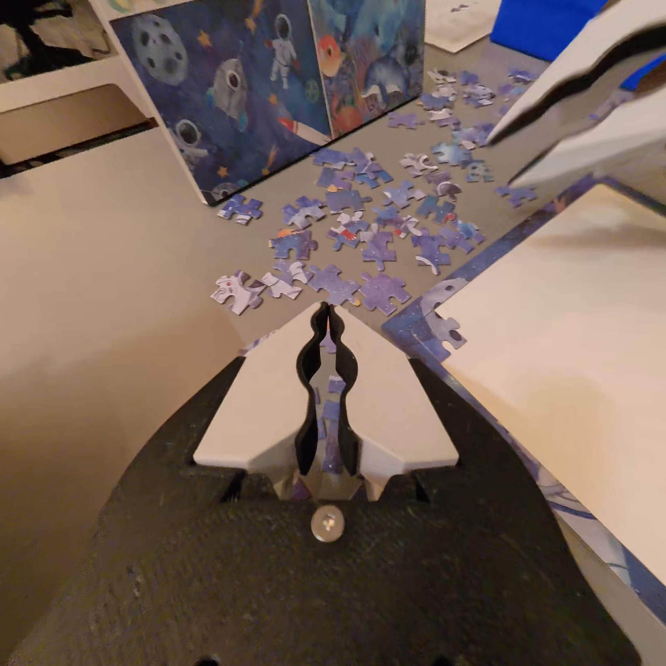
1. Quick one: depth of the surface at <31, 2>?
approx. 119.6 cm
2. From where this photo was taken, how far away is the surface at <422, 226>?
approx. 24.4 cm
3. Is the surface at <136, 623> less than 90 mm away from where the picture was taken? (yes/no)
yes
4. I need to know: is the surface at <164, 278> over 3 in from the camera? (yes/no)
yes
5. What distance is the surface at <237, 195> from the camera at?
approx. 25.2 cm
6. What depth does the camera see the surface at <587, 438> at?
approx. 16.8 cm
